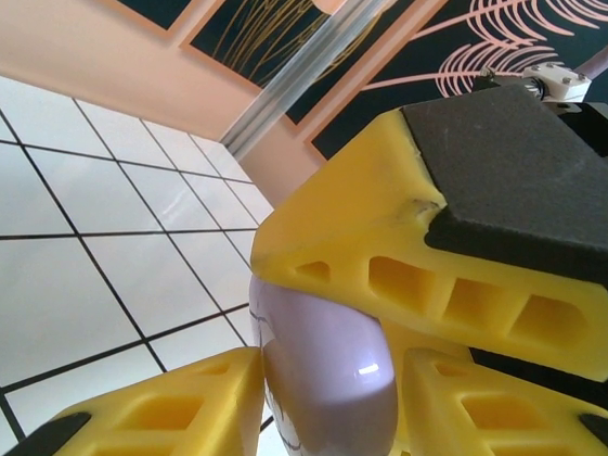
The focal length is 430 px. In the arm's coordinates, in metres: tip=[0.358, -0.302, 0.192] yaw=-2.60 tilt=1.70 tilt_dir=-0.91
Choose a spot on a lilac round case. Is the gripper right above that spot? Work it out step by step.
Lilac round case: at (325, 352)
Going straight down, the gripper lands at: (333, 367)
Gap right in the picture ≈ -0.011 m
Gap up in the picture ≈ -0.017 m, ignoring height (the point only appears above the landing spot because of the viewpoint)
Picture right, in the arm's axes = (cos(yaw), sin(yaw)) = (cos(-2.60), sin(-2.60)) = (-0.857, -0.516)
Picture up, in the arm's axes = (-sin(yaw), cos(yaw)) = (0.516, -0.857)
Move = gap right × picture right + gap up × picture up = -0.011 × (-0.857, -0.516) + (-0.017) × (0.516, -0.857) = (0.001, 0.020) m
Goal = tip + move = (0.358, -0.302) + (0.001, 0.020) = (0.359, -0.282) m
Distance to move = √(0.001² + 0.020²) = 0.02002 m
Lined up (within 0.02 m)? 0.02002 ≥ 0.02, so no
